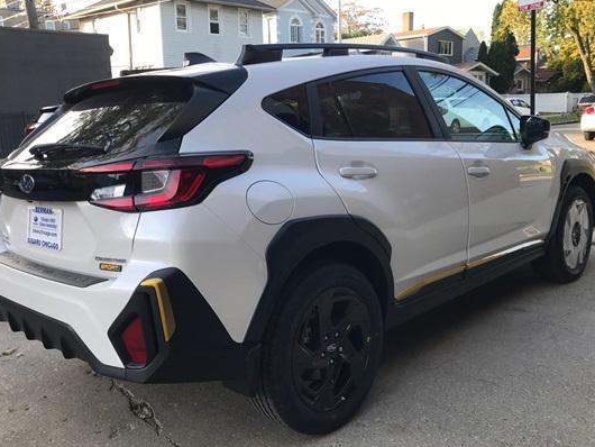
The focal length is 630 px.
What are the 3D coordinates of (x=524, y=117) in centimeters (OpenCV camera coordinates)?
(156, -73, 441)

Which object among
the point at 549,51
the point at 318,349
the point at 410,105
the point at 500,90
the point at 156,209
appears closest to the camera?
the point at 156,209

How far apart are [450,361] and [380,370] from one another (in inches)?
17.4

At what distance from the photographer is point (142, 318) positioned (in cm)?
236

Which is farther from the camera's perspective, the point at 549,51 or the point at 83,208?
the point at 549,51

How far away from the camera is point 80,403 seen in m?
3.36

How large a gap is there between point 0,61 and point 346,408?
20.1m

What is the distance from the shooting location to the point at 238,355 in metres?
2.54

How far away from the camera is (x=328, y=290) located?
2.85m

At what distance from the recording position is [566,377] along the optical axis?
3497 mm

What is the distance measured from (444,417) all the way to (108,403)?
1758 millimetres

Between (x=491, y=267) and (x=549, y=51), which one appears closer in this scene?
(x=491, y=267)

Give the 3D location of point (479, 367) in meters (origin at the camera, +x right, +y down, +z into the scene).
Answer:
(1.05, 0.84, 3.66)

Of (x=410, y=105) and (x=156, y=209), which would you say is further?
(x=410, y=105)

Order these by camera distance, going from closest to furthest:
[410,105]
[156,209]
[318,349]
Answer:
[156,209] → [318,349] → [410,105]

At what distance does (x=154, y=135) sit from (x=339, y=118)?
963 mm

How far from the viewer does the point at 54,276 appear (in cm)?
272

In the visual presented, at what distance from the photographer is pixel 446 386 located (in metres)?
3.43

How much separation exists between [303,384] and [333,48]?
6.02 feet

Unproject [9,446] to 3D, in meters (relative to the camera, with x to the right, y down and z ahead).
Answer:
(-1.37, 1.06, 2.94)

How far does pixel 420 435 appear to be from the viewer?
294 centimetres

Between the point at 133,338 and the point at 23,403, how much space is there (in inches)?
54.7

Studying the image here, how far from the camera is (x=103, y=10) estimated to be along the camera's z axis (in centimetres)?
3426
